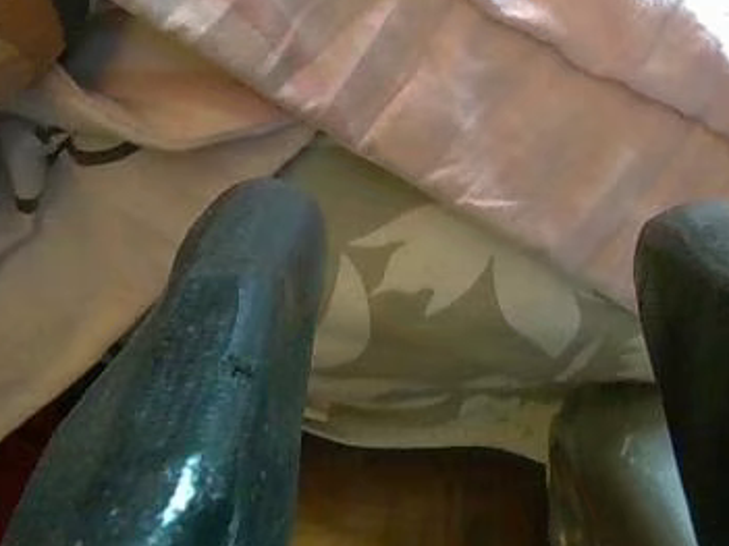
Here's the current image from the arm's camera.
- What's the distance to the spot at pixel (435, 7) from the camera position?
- roughly 217 mm
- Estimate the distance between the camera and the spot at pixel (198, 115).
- roughly 227 mm
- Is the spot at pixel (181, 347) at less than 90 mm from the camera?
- yes
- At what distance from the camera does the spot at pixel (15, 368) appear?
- roughly 262 mm
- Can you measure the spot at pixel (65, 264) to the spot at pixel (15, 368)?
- roughly 37 mm
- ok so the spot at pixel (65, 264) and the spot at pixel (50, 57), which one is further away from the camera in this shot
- the spot at pixel (65, 264)
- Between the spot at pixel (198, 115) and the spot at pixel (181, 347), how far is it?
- roughly 171 mm
